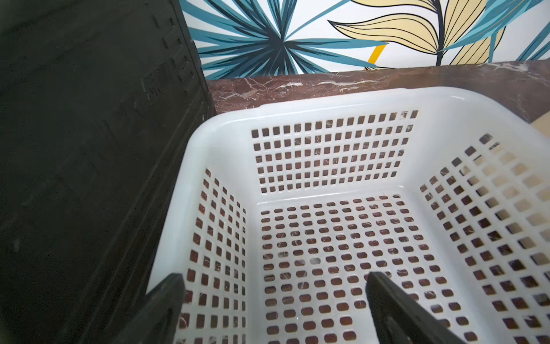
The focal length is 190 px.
> Is the white perforated basket near column 398, row 182 located at the right of the gripper, in this picture?
Yes.
> What's the forward offset of the white perforated basket near column 398, row 182 from the fingertips along the tool axis?
0.141 meters.
